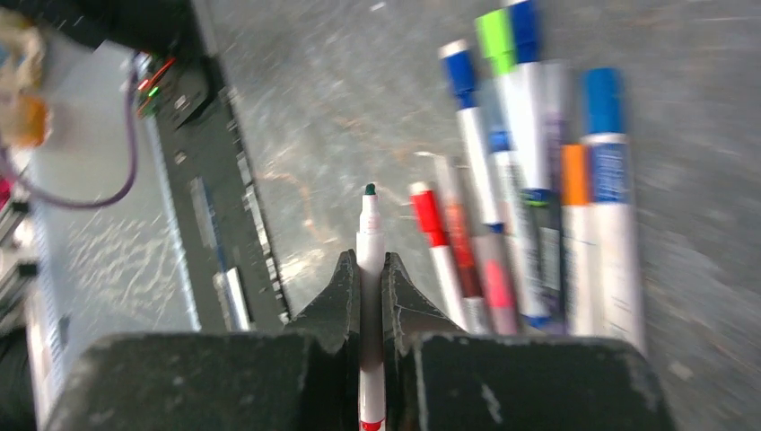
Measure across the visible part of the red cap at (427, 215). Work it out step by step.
Real size: about 3.9 cm
Opposite edges: (418, 182), (436, 246)
Size in the image = sqrt((436 - 418)^2 + (246 - 182)^2) = 66 px
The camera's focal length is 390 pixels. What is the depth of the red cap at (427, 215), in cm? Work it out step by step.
Distance = focal length * real size / size in the image = 390 * 3.9 / 66 = 23.0 cm
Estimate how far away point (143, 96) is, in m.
0.42
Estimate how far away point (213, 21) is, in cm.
37.2
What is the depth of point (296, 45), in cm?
30.7
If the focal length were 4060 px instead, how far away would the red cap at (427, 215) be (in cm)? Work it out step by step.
Distance = focal length * real size / size in the image = 4060 * 3.9 / 66 = 239.9 cm
